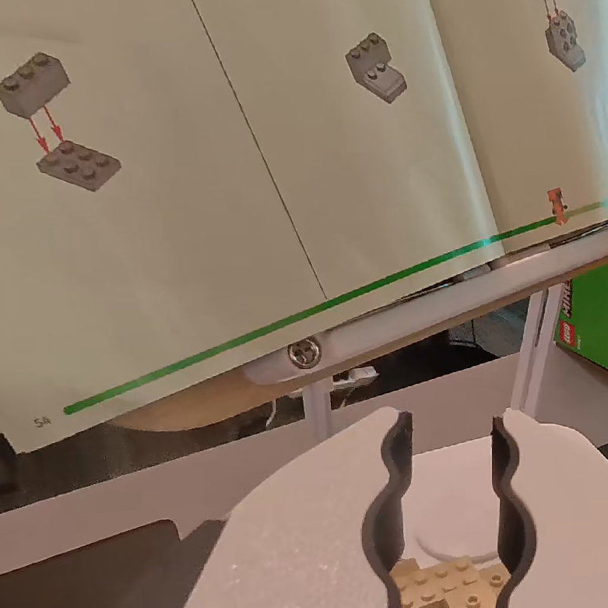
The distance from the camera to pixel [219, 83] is 21.3 cm.
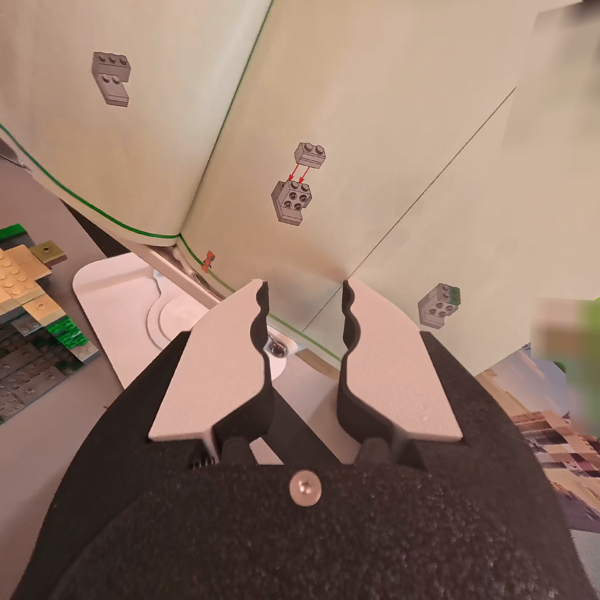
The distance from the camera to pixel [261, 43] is 11.2 cm.
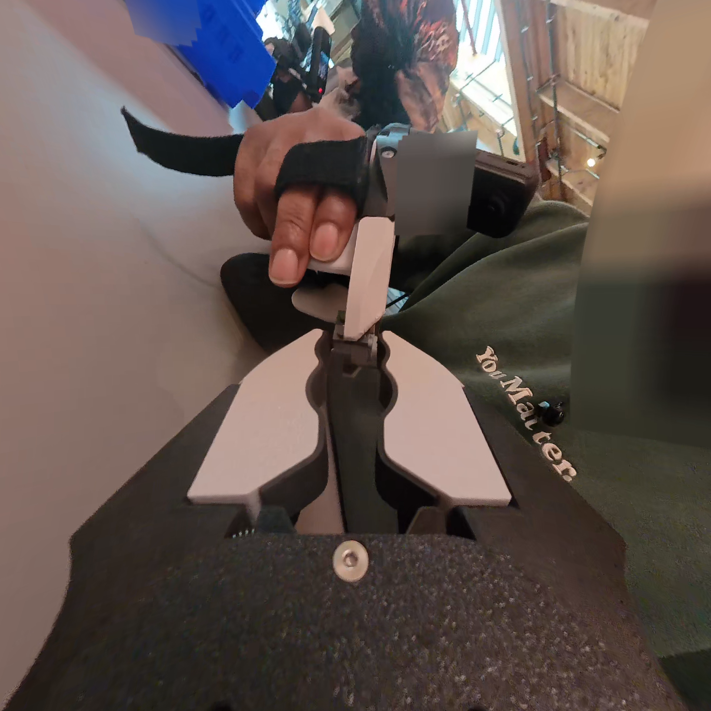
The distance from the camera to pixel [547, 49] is 386.3 cm.
